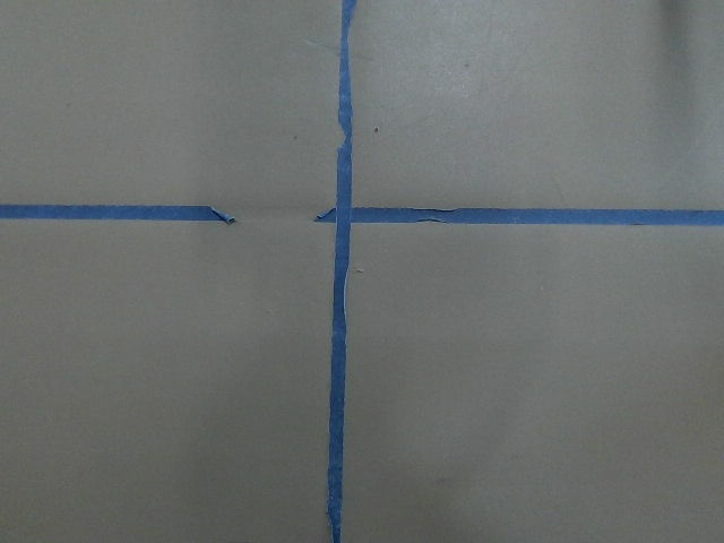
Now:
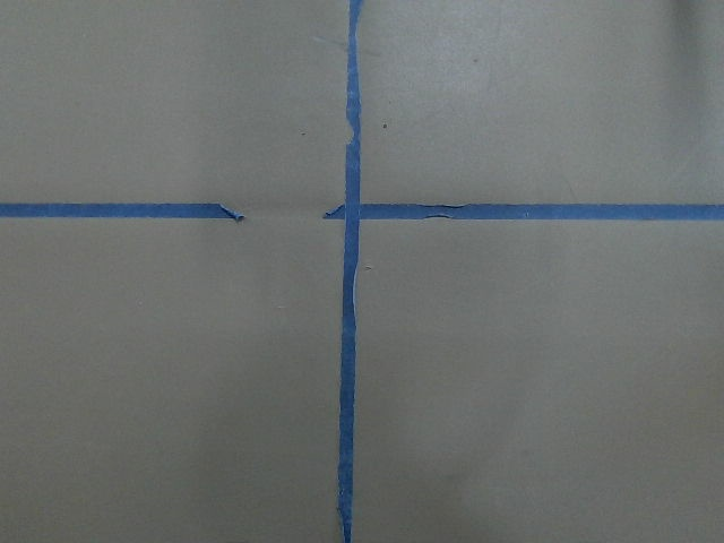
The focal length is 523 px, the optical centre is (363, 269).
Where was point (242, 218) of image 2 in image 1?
[233, 221]
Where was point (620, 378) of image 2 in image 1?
[609, 382]
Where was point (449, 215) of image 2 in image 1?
[440, 219]
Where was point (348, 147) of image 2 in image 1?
[340, 151]
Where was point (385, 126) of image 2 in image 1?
[376, 130]
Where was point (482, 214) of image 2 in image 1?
[473, 218]
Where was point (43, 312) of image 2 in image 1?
[32, 314]
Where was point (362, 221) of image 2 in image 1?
[353, 224]
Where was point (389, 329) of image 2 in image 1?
[380, 333]
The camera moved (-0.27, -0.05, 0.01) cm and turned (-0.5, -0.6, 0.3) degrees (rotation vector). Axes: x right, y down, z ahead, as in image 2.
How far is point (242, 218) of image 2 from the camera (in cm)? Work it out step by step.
Match in image 1: (233, 221)
Lens distortion: small
With the camera's turn undone = (233, 221) rotated by (0.5, 0.6, -0.3) degrees = (238, 217)
Shift in x = 238 - 242 = -4 px, too small to triangulate
Depth: about 35.1 cm
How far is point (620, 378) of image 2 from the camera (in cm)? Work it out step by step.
Match in image 1: (609, 382)
Lens distortion: small
With the camera's turn undone = (609, 382) rotated by (0.5, 0.6, -0.3) degrees = (616, 376)
Shift in x = 616 - 620 = -4 px, too small to triangulate
Depth: about 33.0 cm
